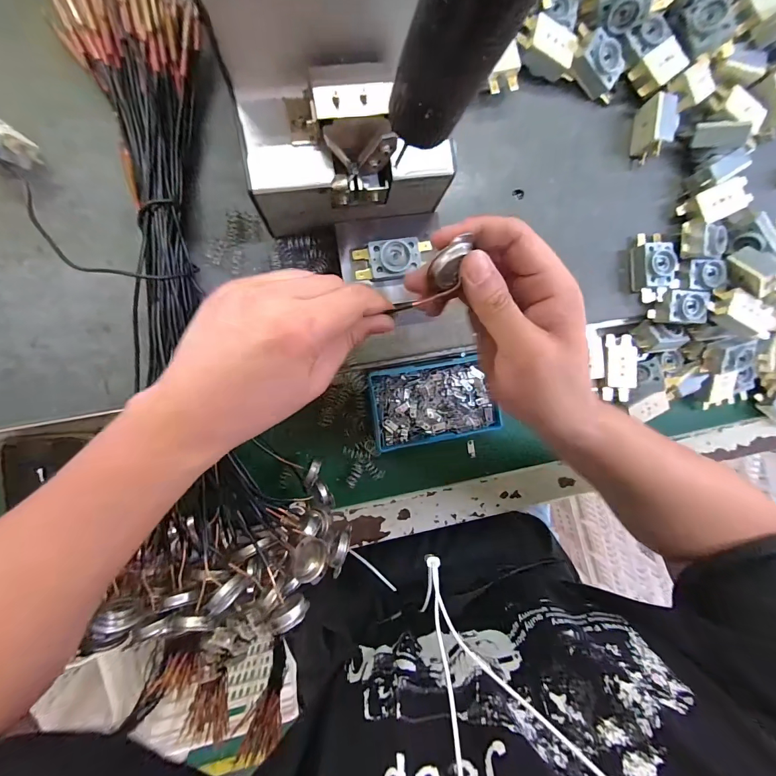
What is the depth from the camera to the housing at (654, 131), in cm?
31.8
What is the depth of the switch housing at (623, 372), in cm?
33.9
